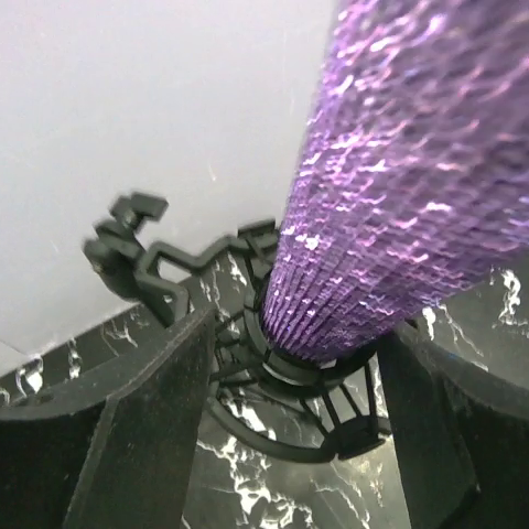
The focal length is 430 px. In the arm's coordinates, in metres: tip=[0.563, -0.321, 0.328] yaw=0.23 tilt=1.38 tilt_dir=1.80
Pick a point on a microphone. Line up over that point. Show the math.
Microphone: at (430, 176)
Going straight down, the gripper lands at: (293, 320)
Offset right in the image ≈ 0.021 m
Offset up in the image ≈ -0.017 m (as if seen from straight overhead; perspective puts the point's pixel above the landing spot)
Image right, in the arm's axes = (cos(yaw), sin(yaw)) = (cos(0.23), sin(0.23)) = (0.974, 0.228)
Image up, in the arm's axes = (-sin(yaw), cos(yaw)) = (-0.228, 0.974)
Move = offset right × image right + offset up × image up = 0.021 × (0.974, 0.228) + (-0.017) × (-0.228, 0.974) = (0.024, -0.012) m
New position = tip + move = (0.563, -0.321) + (0.024, -0.012) = (0.587, -0.333) m
Distance to move = √(0.024² + (-0.012)²) = 0.027 m
Lined up to begin with (within 0.02 m)? 0.027 ≥ 0.02, so no
